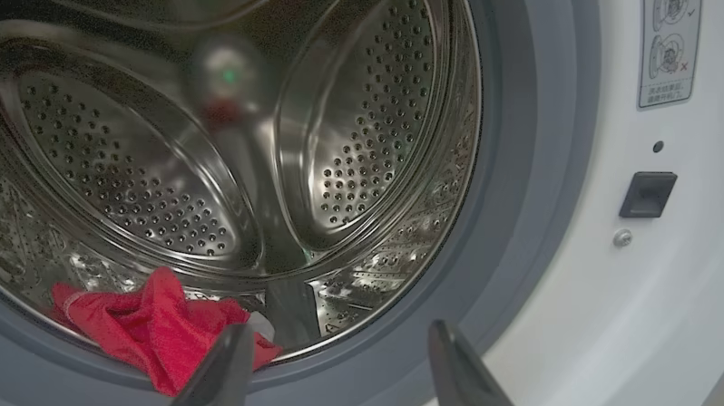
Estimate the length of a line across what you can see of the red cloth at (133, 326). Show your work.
Actual size ≈ 6.1 cm
Opposite edges: (112, 356), (172, 273)
Size in the image = √((172 − 112)² + (356 − 273)²) = 102 px
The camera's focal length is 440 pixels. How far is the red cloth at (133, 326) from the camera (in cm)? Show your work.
Depth = focal length × actual size ÷ size in the image = 440 × 6.1 ÷ 102 = 26.3 cm
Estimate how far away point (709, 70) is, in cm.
16.8
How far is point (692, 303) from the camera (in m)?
0.212
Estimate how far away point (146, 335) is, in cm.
26.8
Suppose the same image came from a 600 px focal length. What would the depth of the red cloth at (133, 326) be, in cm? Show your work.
Depth = focal length × actual size ÷ size in the image = 600 × 6.1 ÷ 102 = 35.9 cm
